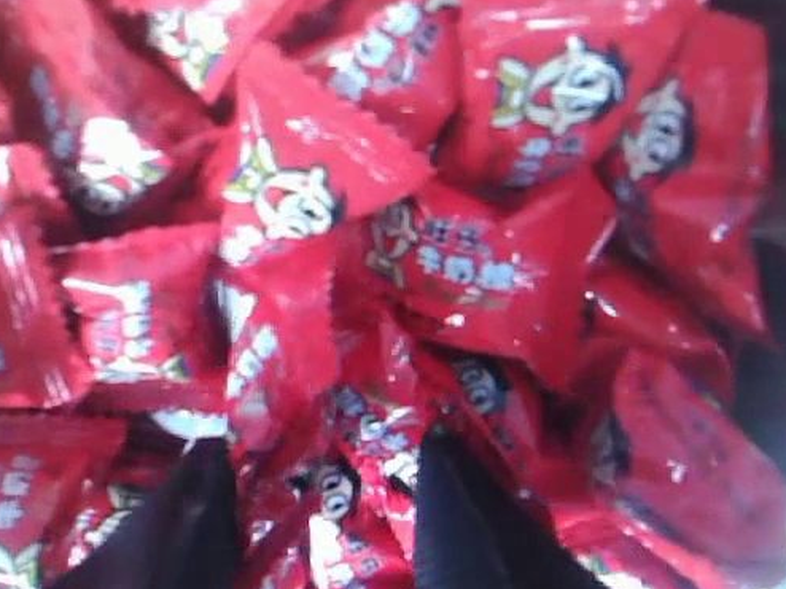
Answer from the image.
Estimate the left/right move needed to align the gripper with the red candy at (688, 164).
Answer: right 44mm
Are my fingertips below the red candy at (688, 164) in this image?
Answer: yes
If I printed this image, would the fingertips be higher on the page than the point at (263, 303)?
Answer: no
